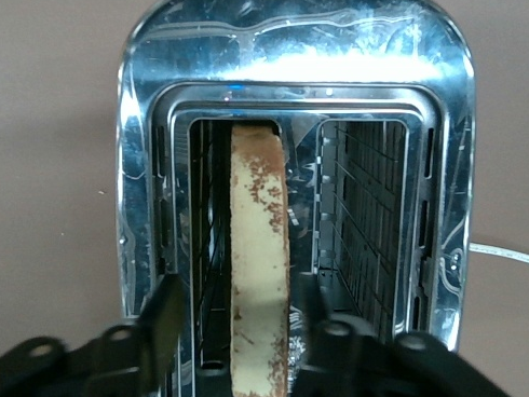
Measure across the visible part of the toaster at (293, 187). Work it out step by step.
True size ≈ 14.9 cm
Edge pixels: (117, 187), (471, 187)
Size in pixels = 471 - 117 = 354 px
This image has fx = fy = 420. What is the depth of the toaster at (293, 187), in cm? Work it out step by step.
Distance = focal length × true size / size in pixels = 420 × 14.9 / 354 = 17.7 cm
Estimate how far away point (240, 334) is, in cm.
13.8
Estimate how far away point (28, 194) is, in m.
0.35
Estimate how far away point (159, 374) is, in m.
0.13
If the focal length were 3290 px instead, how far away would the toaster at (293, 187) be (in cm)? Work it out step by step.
Distance = focal length × true size / size in pixels = 3290 × 14.9 / 354 = 138.5 cm
